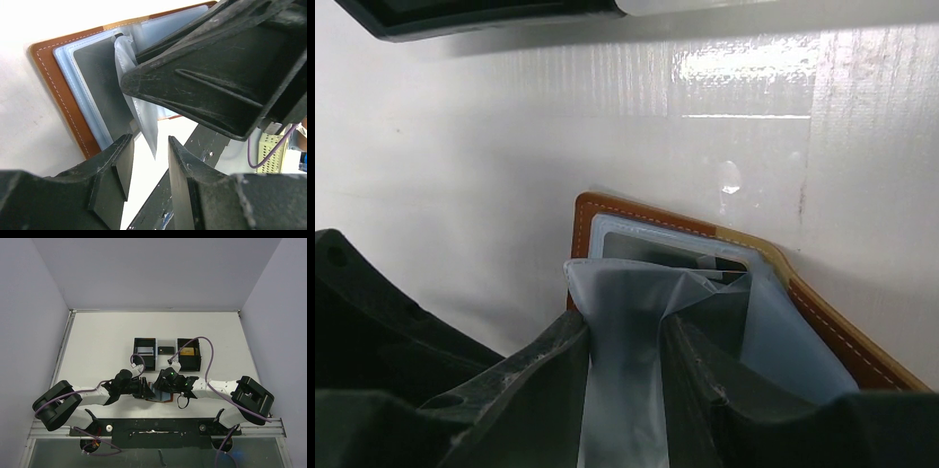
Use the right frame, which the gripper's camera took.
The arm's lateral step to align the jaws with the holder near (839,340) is 0.066 metres right.
